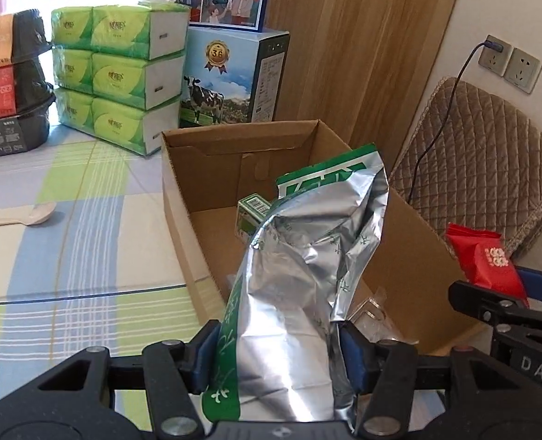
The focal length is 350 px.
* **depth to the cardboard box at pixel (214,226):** 17.8in.
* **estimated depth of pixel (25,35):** 15.7in.
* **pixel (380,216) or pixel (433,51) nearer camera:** Pixel (380,216).
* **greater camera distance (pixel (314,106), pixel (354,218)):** Pixel (314,106).
